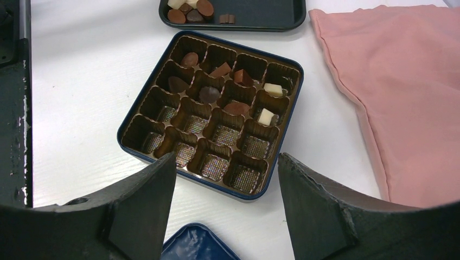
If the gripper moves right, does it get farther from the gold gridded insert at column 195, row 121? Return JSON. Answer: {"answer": true}
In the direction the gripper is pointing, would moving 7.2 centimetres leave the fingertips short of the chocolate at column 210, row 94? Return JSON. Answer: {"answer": true}
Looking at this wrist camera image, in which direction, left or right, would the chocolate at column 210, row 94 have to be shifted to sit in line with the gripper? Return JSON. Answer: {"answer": "right"}
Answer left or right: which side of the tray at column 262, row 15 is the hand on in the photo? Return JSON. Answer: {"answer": "left"}
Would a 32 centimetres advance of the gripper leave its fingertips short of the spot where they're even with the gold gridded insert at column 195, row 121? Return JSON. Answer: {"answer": false}
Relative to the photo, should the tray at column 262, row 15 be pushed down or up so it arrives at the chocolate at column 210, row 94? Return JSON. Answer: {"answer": "down"}
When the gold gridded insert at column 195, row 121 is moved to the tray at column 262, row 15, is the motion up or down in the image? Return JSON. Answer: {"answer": "up"}
